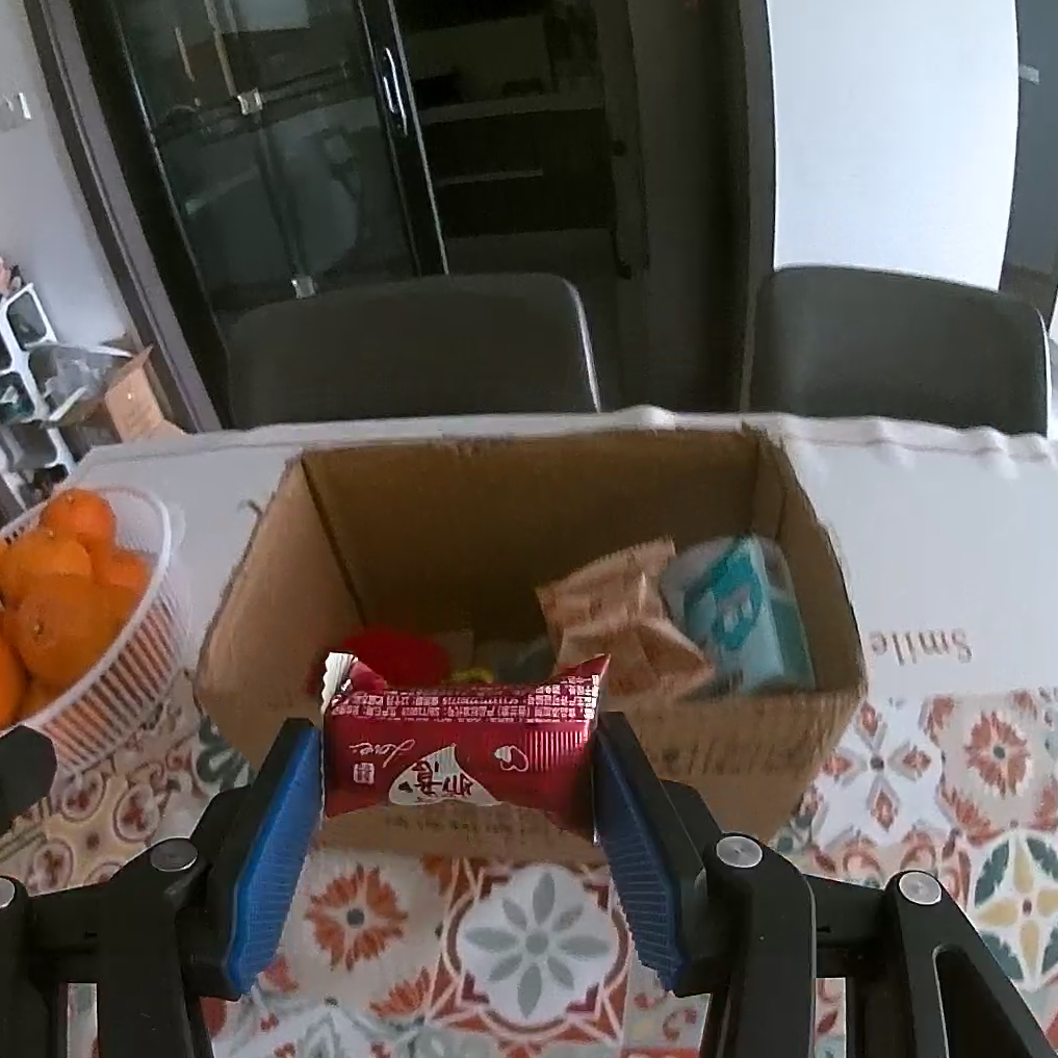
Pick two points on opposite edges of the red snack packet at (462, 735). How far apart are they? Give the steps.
Real size ≈ 4.8 cm
Opposite edges: (324, 724), (588, 746)
Size in the image = √((588 − 324)² + (746 − 724)²) = 265 px
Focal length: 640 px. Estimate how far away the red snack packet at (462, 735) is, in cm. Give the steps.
Distance = focal length × real size ÷ size in the image = 640 × 4.8 ÷ 265 = 11.6 cm
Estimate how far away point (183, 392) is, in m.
1.67
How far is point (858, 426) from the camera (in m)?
0.49
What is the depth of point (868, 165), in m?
0.90
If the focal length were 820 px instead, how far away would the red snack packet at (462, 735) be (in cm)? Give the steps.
Distance = focal length × real size ÷ size in the image = 820 × 4.8 ÷ 265 = 14.9 cm
